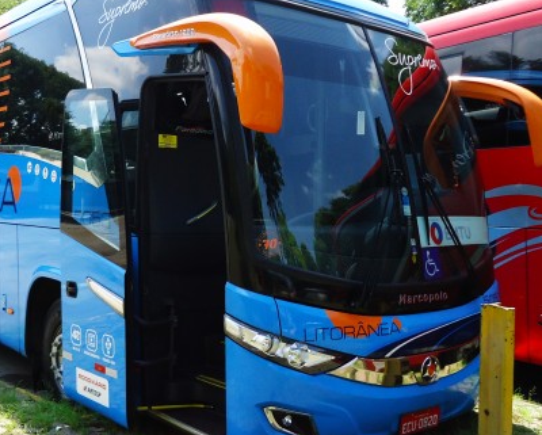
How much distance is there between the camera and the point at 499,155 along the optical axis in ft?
21.2

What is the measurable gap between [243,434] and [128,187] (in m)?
1.71

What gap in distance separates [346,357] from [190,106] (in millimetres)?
1990

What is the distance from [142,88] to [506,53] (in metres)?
3.74

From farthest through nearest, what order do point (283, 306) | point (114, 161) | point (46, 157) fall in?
1. point (46, 157)
2. point (114, 161)
3. point (283, 306)

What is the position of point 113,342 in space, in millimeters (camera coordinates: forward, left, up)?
(4548, 1047, -824)

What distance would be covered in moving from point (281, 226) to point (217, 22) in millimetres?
1170

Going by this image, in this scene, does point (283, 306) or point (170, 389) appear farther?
point (170, 389)

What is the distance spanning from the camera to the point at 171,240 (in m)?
4.79

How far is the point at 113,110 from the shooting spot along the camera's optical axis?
459cm

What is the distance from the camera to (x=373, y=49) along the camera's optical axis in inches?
181

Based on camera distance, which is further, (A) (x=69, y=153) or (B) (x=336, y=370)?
(A) (x=69, y=153)

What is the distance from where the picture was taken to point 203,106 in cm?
466

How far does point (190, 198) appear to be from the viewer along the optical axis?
4.89m

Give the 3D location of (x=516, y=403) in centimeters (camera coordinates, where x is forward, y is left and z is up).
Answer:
(593, -204, -154)

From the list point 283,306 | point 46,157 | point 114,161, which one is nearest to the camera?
point 283,306

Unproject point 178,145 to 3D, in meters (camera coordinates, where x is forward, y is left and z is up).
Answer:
(4.80, 0.65, 0.51)

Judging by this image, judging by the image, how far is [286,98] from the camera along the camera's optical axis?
406cm

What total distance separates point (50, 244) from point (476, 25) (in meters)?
4.53

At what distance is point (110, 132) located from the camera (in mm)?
4623

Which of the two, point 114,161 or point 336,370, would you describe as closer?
point 336,370

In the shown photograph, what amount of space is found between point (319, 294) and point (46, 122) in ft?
10.0

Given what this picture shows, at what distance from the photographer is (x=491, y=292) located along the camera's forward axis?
4823 mm
